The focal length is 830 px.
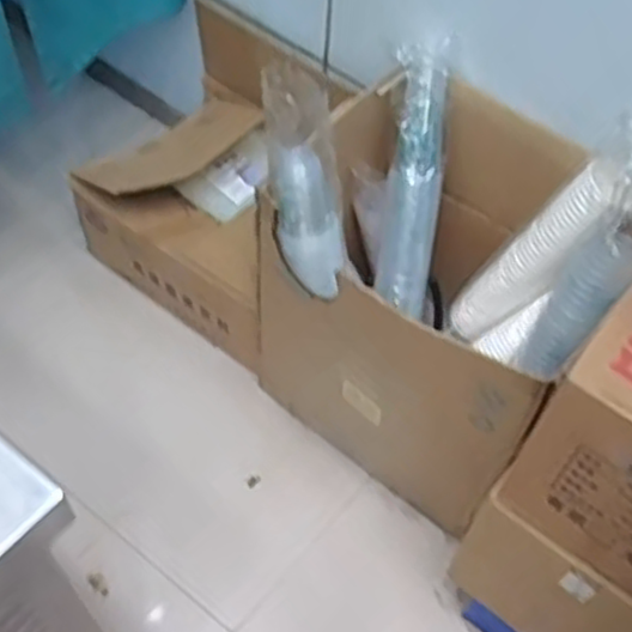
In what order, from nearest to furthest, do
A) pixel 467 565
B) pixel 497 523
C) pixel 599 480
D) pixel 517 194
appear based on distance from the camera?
1. pixel 599 480
2. pixel 497 523
3. pixel 467 565
4. pixel 517 194

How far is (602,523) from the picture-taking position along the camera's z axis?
0.90 m

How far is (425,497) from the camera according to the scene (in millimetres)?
1304

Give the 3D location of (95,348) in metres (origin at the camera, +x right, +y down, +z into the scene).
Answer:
(-0.402, 0.062, 1.513)

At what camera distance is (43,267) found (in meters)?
1.58

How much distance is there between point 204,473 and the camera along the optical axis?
138.7 centimetres

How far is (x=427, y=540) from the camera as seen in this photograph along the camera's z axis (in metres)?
1.33

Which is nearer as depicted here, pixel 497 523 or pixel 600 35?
pixel 497 523

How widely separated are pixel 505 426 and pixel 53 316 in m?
0.88

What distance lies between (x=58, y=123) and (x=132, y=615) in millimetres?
968

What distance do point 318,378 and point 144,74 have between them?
0.80 metres

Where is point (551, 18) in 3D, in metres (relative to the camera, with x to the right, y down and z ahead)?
(0.373, -0.467, 1.390)

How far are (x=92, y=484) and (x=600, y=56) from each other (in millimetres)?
1100

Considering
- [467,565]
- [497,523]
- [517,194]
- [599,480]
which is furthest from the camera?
[517,194]

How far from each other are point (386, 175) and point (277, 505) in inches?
22.03

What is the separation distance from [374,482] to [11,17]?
0.89 m

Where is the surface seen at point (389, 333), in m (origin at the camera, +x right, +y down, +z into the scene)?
(0.092, 0.023, 1.052)

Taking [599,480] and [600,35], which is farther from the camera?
[600,35]

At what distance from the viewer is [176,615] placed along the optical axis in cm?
125.2

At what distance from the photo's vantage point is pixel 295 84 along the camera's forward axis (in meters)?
1.03

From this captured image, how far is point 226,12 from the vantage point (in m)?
1.48

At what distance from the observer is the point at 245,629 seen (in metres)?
1.25

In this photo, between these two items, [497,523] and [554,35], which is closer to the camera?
[497,523]
